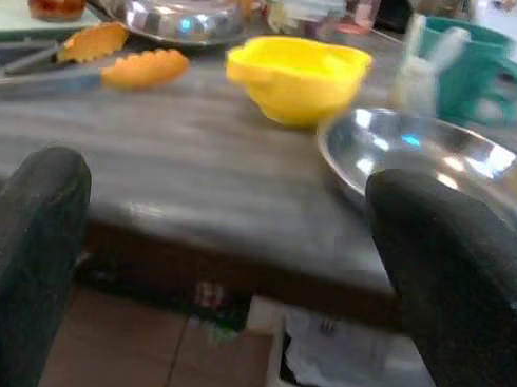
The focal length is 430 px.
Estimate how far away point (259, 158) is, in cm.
32.4
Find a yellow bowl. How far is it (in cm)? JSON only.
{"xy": [301, 82], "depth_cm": 33.0}
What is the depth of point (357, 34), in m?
0.679
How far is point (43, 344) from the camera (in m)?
0.073
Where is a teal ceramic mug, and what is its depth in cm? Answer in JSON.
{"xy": [470, 82], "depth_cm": 34.4}
